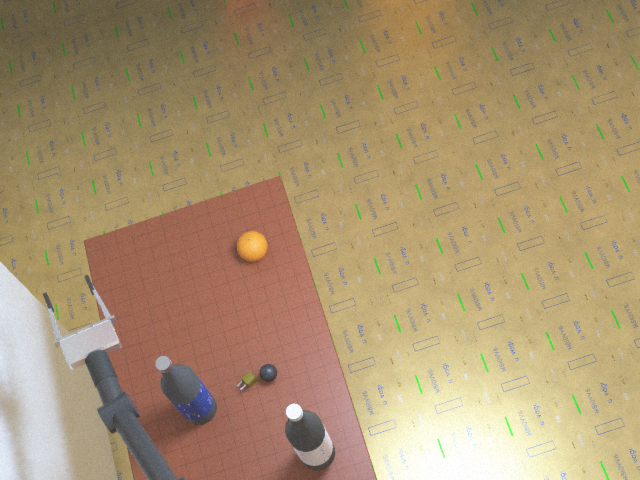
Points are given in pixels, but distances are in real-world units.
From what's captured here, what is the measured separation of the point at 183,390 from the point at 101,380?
0.580 ft

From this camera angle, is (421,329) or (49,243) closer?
(421,329)

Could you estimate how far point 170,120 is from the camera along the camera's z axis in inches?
141.50

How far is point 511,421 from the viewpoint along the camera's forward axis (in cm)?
299.1

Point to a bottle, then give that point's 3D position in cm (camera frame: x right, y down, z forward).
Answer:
(309, 438), at (-2.1, 39.0, 216.0)

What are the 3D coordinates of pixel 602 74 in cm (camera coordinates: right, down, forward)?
(88.0, -51.5, 342.4)

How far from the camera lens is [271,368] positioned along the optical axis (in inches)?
95.13

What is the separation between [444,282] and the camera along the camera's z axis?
3199 millimetres

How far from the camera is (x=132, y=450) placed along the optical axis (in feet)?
6.68

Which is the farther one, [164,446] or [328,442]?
[164,446]

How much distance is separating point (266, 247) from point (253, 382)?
321 millimetres

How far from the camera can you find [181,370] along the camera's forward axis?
2.24 metres

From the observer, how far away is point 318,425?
2.17 meters

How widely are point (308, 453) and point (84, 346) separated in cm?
49.9

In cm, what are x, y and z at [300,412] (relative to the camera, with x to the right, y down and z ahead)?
(-3.7, 32.7, 208.5)

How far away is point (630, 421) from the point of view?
2942 mm

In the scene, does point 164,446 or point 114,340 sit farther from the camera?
point 164,446

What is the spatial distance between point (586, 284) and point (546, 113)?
1.914 feet
